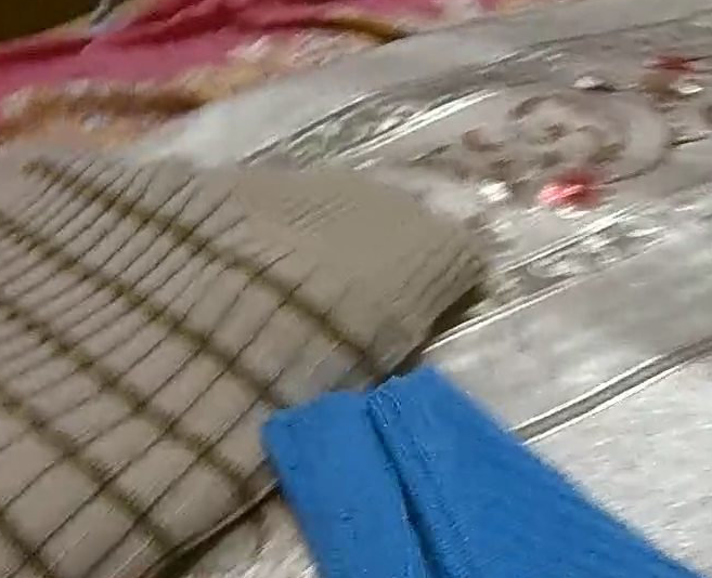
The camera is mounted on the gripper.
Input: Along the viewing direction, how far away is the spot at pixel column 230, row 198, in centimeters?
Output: 26.2 cm
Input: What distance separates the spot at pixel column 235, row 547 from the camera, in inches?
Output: 7.9 in
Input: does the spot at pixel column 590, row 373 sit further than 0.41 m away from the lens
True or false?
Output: false
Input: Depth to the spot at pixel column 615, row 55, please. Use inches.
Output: 13.4 in
